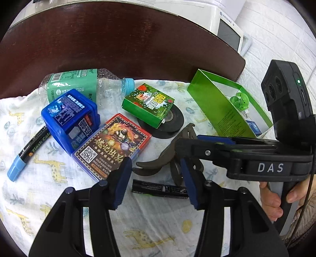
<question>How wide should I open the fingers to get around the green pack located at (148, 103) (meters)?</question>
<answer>0.059</answer>
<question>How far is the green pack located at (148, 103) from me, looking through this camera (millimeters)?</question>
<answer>160</answer>
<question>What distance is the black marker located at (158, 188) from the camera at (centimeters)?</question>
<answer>11.7</answer>
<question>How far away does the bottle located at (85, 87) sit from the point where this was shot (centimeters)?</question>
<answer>12.8</answer>
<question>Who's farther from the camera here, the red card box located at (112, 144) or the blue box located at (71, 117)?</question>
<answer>red card box</answer>
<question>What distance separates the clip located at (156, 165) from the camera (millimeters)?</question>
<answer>117</answer>
